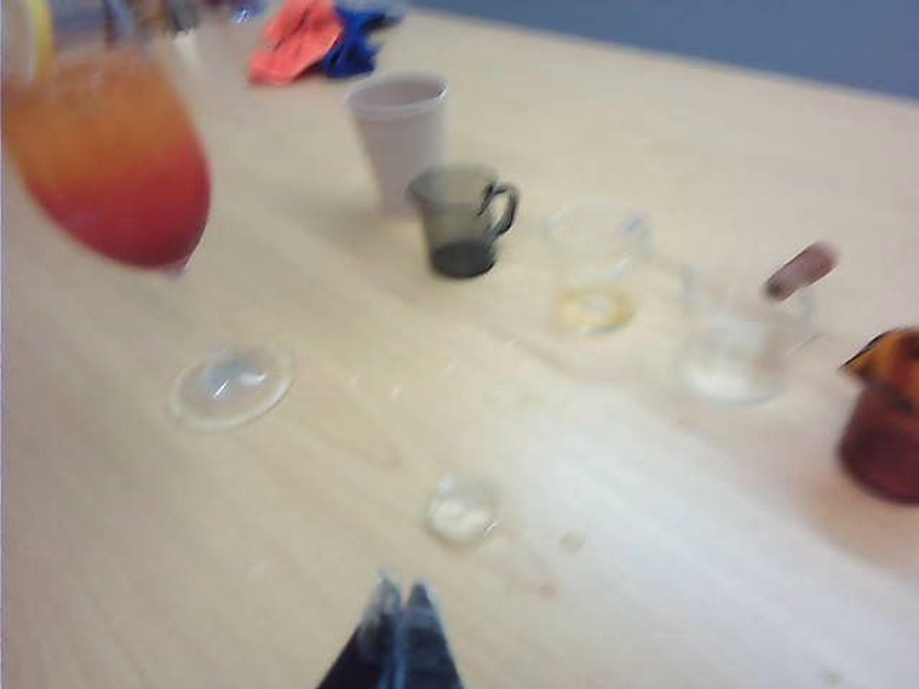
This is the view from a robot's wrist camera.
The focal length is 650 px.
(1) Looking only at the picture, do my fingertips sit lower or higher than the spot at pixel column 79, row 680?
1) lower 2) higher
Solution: 2)
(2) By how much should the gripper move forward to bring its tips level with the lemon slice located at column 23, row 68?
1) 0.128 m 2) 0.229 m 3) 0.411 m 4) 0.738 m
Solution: 2)
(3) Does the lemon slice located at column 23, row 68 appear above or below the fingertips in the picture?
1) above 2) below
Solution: 1)
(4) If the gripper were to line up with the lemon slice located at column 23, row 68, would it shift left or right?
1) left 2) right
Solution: 1)
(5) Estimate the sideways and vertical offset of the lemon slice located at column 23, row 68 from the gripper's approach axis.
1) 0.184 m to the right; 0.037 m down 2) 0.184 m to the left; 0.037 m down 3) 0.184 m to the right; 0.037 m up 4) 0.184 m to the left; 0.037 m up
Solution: 4)
